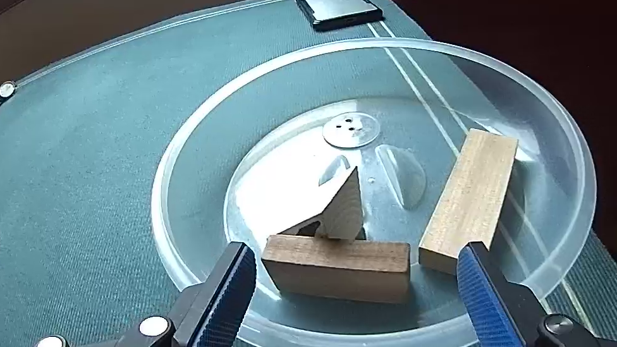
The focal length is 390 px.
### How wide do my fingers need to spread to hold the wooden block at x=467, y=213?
Edge to edge, the wooden block at x=467, y=213 spans 2.9 cm.

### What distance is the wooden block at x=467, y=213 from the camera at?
Seen from the camera, the wooden block at x=467, y=213 lies at a depth of 17.4 cm.

